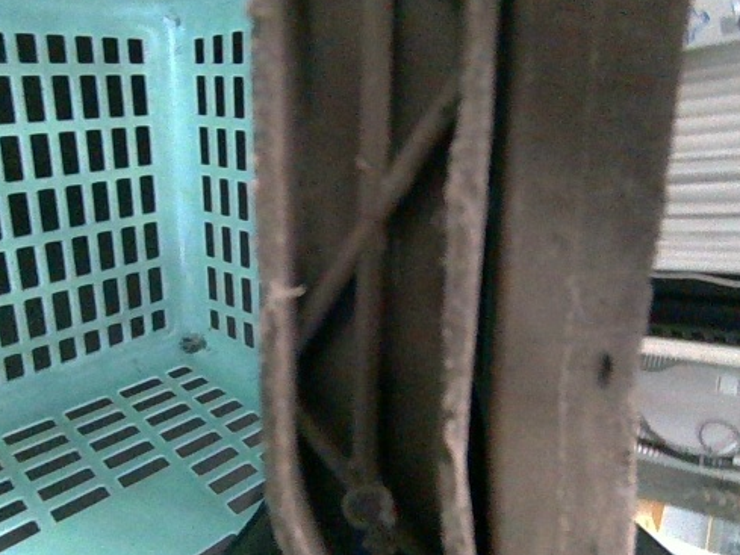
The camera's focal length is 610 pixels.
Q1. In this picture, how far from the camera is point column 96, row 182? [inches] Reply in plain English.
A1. Point column 96, row 182 lies at roughly 6.3 in from the camera.

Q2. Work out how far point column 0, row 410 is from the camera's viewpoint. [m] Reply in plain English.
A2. Point column 0, row 410 lies at roughly 0.154 m from the camera.

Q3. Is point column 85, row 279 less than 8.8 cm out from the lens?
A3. No.

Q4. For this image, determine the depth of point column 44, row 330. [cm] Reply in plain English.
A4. Seen from the camera, point column 44, row 330 lies at a depth of 15.9 cm.

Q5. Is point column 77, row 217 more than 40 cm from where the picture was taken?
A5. No.

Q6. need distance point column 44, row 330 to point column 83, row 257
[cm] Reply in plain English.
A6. Point column 44, row 330 and point column 83, row 257 sit about 2.2 cm from each other.

